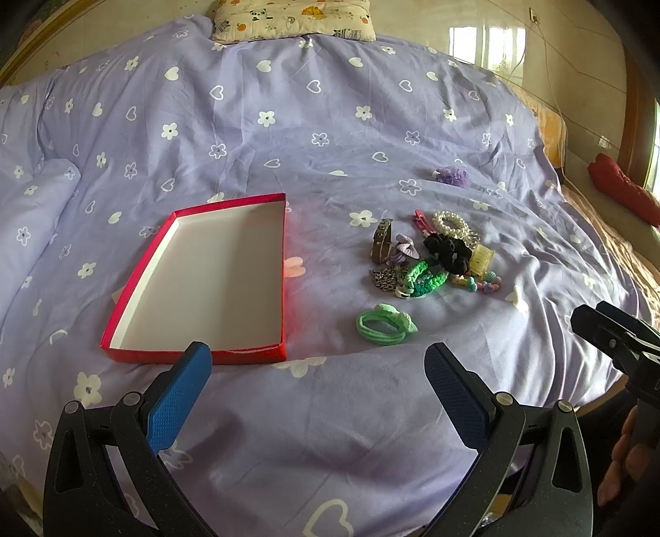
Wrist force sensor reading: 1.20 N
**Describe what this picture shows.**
A gripper reaches over a patterned purple sheet holding an empty red-edged box and a small pile of hair ties and beaded accessories.

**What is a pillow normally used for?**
It is used to support the head while resting or sleeping.

**am i right that the black scrunchie located at 448,250 is further from camera than the quilt located at 288,123
Return JSON.**
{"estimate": false}

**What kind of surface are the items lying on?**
They are lying on a bed covered with a fabric sheet.

**Quick check: how far is the shallow red box located at 230,357 from the purple scrunchie located at 453,175? Report lengths in centimetres. Return JSON.**
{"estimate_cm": 51.9}

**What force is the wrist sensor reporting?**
1.20 N

**Estimate, in the real 3D scene, the distance from the quilt located at 288,123 to the spot at pixel 365,91. Report lengths in centimetres. Return JSON.**
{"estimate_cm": 21.8}

**Which one is closer up, the purple scrunchie located at 453,175 or the shallow red box located at 230,357? Return JSON.**
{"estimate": "shallow red box"}

